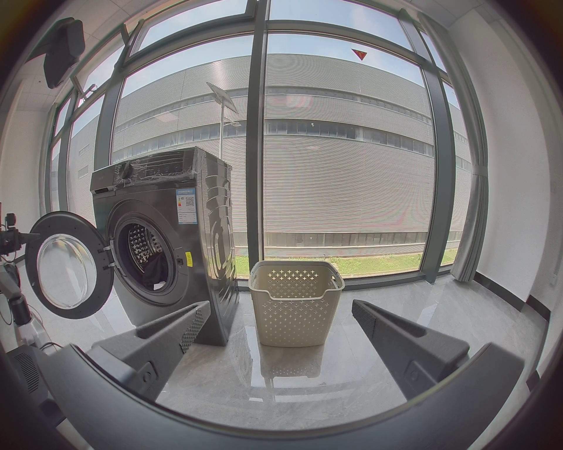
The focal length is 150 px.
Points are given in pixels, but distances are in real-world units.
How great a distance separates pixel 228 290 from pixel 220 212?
0.391m

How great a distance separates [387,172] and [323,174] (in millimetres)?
476

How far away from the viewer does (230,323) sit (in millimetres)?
691

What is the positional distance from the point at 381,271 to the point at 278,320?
0.962 m

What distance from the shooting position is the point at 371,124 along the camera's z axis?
0.808 m

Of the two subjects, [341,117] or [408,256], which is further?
[408,256]

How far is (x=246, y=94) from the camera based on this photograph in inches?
32.02

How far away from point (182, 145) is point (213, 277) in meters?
0.939

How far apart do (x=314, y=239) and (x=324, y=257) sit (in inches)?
5.89

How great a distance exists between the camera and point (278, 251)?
3.284ft

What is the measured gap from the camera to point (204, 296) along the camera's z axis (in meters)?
0.492

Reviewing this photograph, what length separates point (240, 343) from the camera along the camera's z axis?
1.991ft

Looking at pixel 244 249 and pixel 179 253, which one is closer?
pixel 179 253

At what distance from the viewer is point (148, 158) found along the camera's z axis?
0.379 meters

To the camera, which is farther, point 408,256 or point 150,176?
point 408,256

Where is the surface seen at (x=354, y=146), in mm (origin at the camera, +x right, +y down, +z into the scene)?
(472, -502, 854)

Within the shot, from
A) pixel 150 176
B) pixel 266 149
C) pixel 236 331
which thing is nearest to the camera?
pixel 150 176

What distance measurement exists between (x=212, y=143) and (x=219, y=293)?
900 millimetres

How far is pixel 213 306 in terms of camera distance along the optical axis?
0.509m

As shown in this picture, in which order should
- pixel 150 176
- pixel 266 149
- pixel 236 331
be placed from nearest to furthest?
1. pixel 150 176
2. pixel 236 331
3. pixel 266 149

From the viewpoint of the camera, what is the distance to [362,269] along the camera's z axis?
3.449ft

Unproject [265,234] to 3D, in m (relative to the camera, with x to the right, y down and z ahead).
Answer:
(-0.093, 0.061, 0.961)

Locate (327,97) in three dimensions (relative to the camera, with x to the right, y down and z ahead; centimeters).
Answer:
(30.3, -80.8, 77.2)
